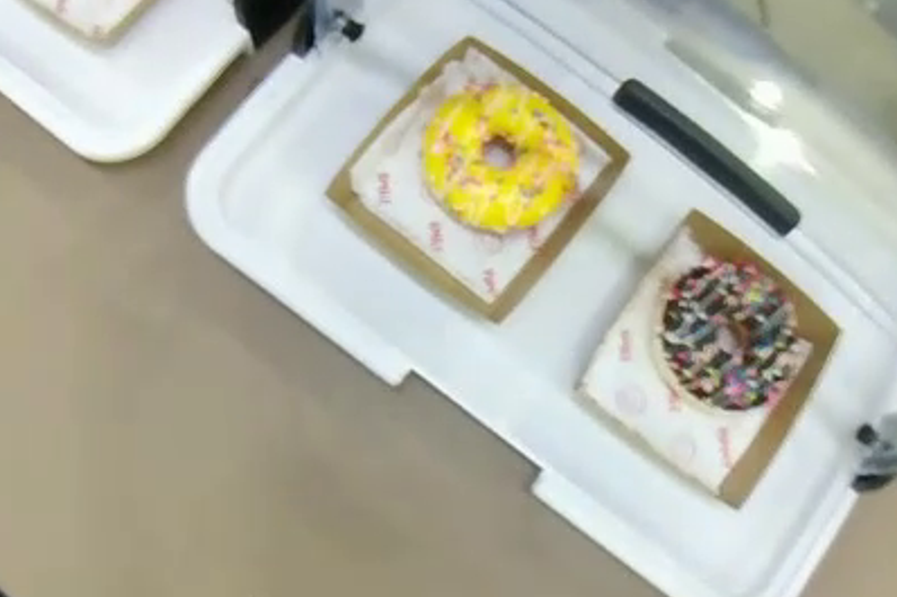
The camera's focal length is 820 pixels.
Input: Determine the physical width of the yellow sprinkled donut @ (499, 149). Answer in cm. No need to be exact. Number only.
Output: 9
